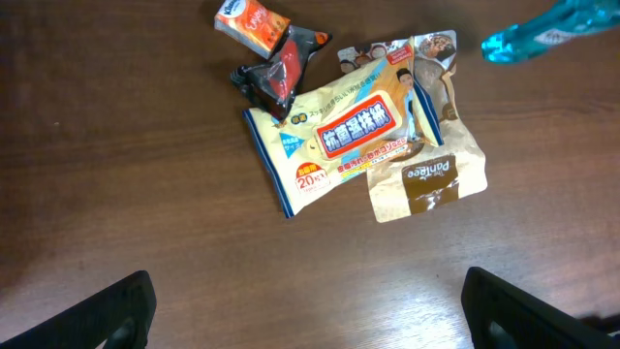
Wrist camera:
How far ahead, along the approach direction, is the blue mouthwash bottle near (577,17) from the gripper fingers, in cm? 27.7 cm
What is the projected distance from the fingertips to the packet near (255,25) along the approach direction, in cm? 32.6 cm
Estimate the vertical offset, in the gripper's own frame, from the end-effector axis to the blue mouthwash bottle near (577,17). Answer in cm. 7.6 cm up
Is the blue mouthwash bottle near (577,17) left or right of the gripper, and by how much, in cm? 26.6 cm right
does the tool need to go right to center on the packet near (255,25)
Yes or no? No
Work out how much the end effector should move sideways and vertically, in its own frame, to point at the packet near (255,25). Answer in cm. 6.3 cm left, then 6.8 cm up
